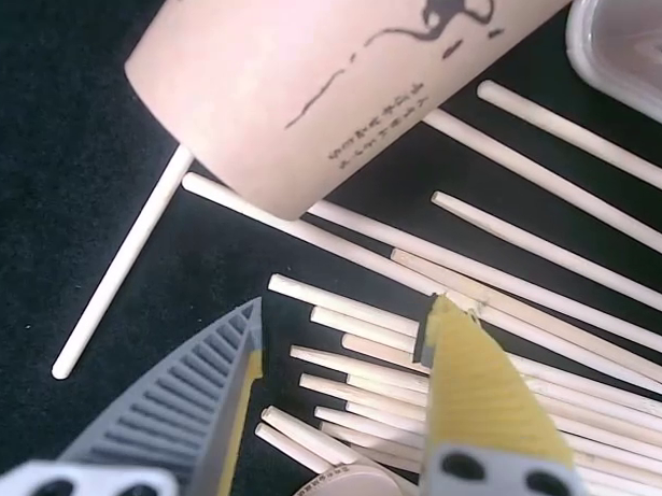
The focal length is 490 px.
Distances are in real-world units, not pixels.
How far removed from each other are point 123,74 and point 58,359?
10.0 cm

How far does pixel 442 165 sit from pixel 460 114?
17 millimetres

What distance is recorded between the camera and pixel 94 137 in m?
0.154

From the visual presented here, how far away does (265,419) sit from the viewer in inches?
7.00

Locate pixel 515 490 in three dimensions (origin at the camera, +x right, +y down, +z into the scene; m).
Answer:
(0.027, 0.036, 0.074)

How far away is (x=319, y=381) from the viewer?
0.583 feet

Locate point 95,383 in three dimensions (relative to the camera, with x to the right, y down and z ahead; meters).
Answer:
(-0.084, 0.048, 0.173)

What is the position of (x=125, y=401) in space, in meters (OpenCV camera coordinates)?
(-0.038, 0.029, 0.091)

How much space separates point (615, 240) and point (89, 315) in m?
0.181

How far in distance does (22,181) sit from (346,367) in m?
0.125

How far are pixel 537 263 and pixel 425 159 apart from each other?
0.054 m

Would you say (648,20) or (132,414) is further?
(648,20)

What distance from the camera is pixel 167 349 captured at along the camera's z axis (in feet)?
0.564

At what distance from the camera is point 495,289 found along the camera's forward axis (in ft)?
0.571

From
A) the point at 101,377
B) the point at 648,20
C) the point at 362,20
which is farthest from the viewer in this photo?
the point at 101,377

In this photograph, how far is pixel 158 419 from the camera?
88 millimetres

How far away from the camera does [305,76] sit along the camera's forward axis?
81 mm

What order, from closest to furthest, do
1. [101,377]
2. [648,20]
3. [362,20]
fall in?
[362,20] → [648,20] → [101,377]

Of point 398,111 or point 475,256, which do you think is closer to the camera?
point 398,111

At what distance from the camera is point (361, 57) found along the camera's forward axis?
0.081 meters

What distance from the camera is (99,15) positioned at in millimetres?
146

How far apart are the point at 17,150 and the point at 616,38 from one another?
19.0cm
